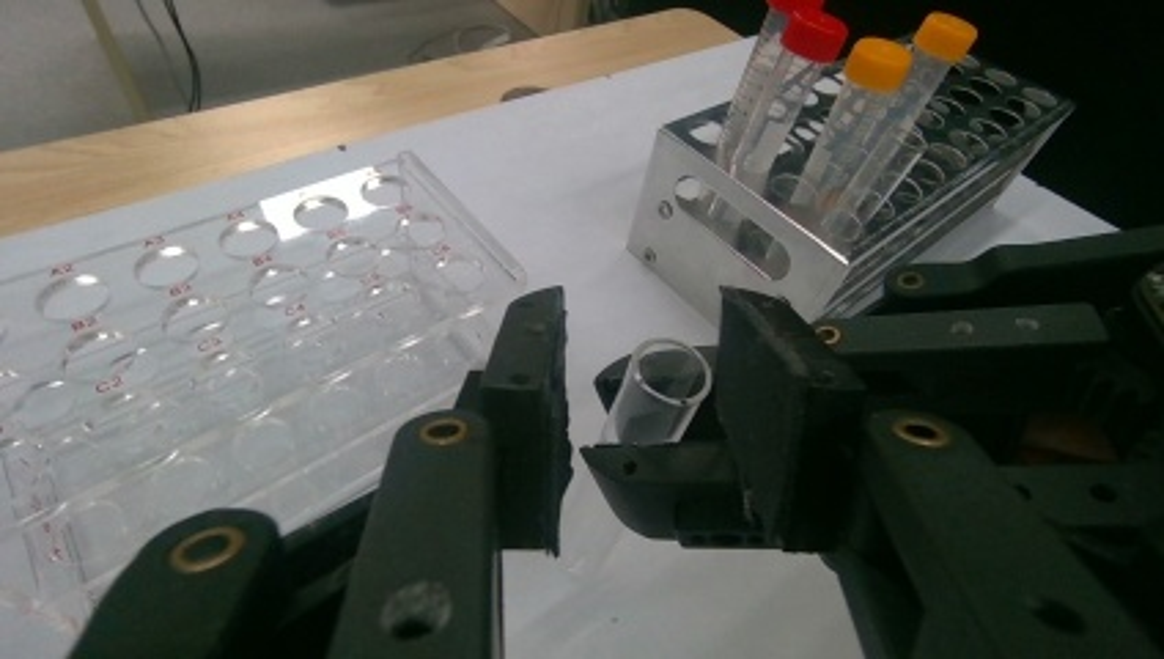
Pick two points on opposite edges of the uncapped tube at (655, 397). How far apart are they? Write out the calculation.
True span ≈ 1.6 cm
Edge pixels: (621, 384), (693, 411)
Span in pixels = √((693 - 621)² + (411 - 384)²) = 77 px
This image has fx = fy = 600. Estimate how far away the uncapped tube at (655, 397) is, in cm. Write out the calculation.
Depth = focal length × true span / span in pixels = 600 × 1.6 / 77 = 12.5 cm
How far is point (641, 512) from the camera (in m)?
0.108
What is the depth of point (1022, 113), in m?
0.322
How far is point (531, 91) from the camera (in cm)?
44.8
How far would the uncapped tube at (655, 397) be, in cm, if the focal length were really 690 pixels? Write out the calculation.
Depth = focal length × true span / span in pixels = 690 × 1.6 / 77 = 14.3 cm
